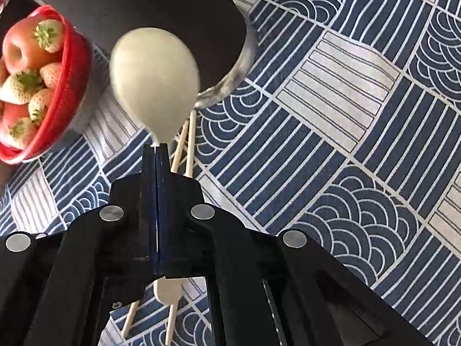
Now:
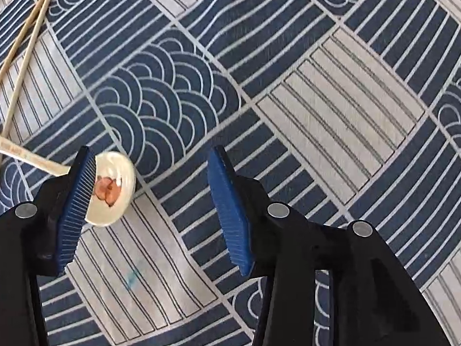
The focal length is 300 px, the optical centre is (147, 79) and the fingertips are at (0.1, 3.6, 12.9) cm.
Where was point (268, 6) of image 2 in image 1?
[426, 126]
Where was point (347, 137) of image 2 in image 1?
out of view
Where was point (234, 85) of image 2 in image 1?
[412, 212]
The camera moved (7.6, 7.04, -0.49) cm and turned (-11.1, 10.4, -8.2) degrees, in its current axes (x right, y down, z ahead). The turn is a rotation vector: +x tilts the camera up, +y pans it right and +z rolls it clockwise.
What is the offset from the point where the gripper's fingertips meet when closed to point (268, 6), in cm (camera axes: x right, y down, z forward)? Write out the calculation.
In image 1: (426, 126)
Lens distortion: too large to triangulate
Estimated depth ≈ 16.8 cm
Right of the camera ≈ 7.4 cm
Down from the camera ≈ -4.4 cm
Offset = (right, down, depth) - fingertips = (7.4, -4.4, 16.8) - (0.1, 3.6, 12.9) = (7.3, -8.0, 3.9) cm
Would the fingertips close on that exact spot? no
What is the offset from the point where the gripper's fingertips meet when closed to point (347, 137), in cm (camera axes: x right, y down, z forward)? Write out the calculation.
In image 1: out of view, so can't triangulate
Estimated depth ≈ 12.3 cm
Right of the camera ≈ 10.0 cm
Down from the camera ≈ 2.9 cm
Offset = (right, down, depth) - fingertips = (10.0, 2.9, 12.3) - (0.1, 3.6, 12.9) = (9.9, -0.7, -0.6) cm
Would the fingertips close on that exact spot? no
